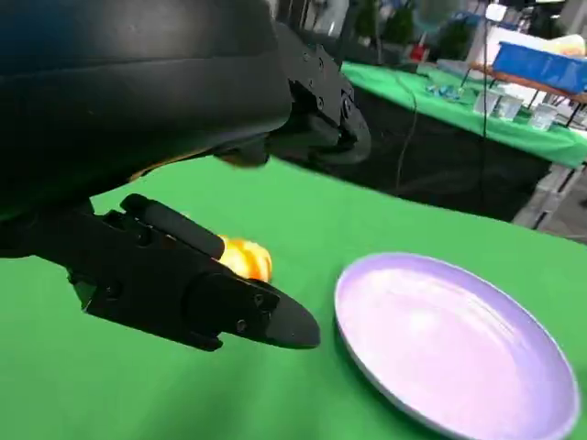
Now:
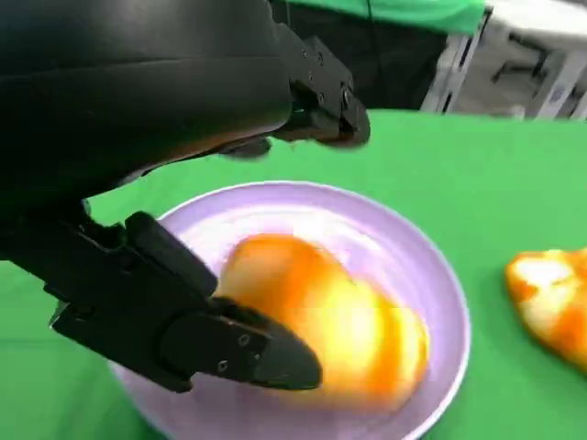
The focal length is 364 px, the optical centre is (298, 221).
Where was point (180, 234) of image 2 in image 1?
[359, 276]
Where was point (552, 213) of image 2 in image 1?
out of view
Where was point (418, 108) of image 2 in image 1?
[511, 220]
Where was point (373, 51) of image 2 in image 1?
[479, 163]
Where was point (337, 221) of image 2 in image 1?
[466, 297]
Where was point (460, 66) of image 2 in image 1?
[559, 192]
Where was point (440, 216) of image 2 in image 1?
[543, 316]
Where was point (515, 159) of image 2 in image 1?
out of view
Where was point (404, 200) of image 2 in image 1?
[513, 296]
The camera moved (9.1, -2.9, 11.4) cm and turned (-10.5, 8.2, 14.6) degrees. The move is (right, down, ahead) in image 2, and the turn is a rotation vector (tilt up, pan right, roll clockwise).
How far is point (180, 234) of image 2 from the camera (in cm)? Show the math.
Same point in image 1: (359, 276)
Lens distortion: small
With the camera's turn undone = (359, 276) rotated by (10.5, -8.2, -14.6) degrees = (310, 199)
Shift in x = 310 - 180 = 130 px
Pixels from centre = 310 - 298 = 12 px
Depth = (focal length × move right - pixels from centre × move ahead) / shift = (364 × 9.1 - 12 × 11.4) / 130 = (3312.4 - 136.8) / 130 = 3175.6 / 130 = 24.4 cm
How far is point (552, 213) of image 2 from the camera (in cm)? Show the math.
Same point in image 1: out of view, so can't triangulate
Depth ≈ 32.3 cm
